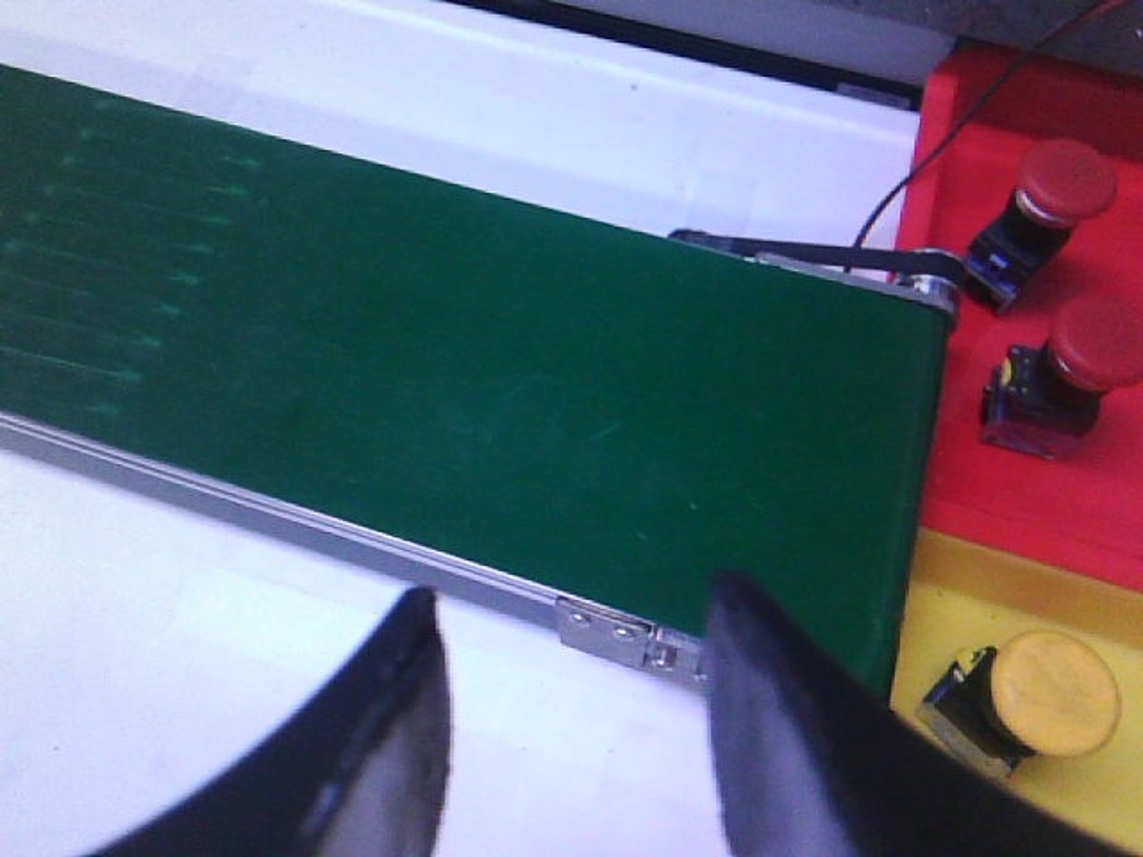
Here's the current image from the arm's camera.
Suppose a robot labels objects in order along a horizontal pass, and the metal bracket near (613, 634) gets a later label than the yellow button near (1054, 688). Did it start at the left or right?
[a] right [b] left
Answer: [a]
If you nudge a selection box from the metal bracket to the yellow button near (1054, 688) on this image using arrow keys, do you press left or right?
[a] right [b] left
Answer: [a]
